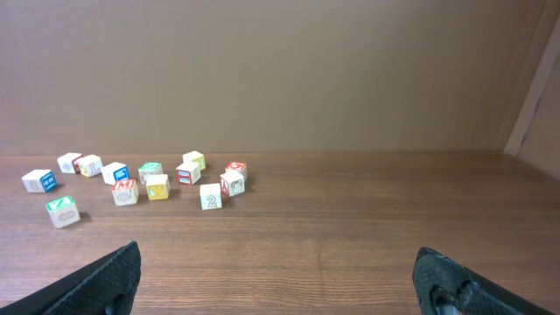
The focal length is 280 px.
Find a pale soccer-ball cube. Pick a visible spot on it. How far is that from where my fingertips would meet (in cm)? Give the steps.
Where the fingertips would meet: pixel (276, 260), depth ≈ 9.5 cm
Pale soccer-ball cube: pixel (211, 196), depth ≈ 43.1 cm
Forward = object depth - fingertip depth = 43.1 - 9.5 = 33.6 cm
Right of the fingertips ≈ -10.0 cm
Down from the fingertips ≈ 2.6 cm
Distance = sqrt(forward^2 + right^2 + down^2) = sqrt(33.6^2 + (-10.0)^2 + 2.6^2) = 35.2 cm
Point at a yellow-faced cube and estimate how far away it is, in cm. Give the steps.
Location: (156, 180)
Opposite edges: (157, 174), (157, 199)
Size in pixels = 199 - 174 = 25 px
Real size ≈ 4.0 cm
Depth = focal length * real size / size in pixels = 280 * 4.0 / 25 = 44.8 cm
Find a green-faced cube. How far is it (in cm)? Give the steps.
Location: (61, 206)
Opposite edges: (58, 200), (68, 224)
Size in pixels = sqrt((68 - 58)^2 + (224 - 200)^2) = 26 px
Real size ≈ 3.8 cm
Depth = focal length * real size / size in pixels = 280 * 3.8 / 26 = 40.9 cm
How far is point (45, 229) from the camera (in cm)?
39.4
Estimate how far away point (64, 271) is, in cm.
32.7
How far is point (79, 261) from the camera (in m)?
0.340
